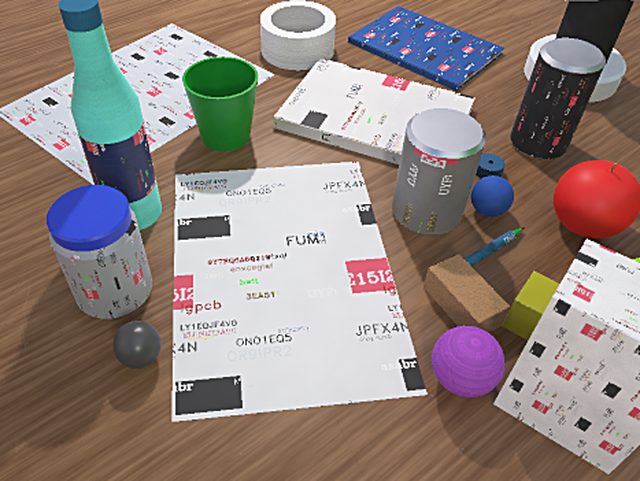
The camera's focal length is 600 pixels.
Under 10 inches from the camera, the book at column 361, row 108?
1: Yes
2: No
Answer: 2: No
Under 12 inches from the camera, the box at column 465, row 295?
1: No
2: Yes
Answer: 1: No
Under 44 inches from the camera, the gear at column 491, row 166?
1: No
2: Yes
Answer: 2: Yes
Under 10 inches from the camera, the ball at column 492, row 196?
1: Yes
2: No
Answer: 2: No
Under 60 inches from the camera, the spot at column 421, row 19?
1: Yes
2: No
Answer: 1: Yes
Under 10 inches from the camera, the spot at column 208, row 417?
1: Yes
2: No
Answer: 2: No
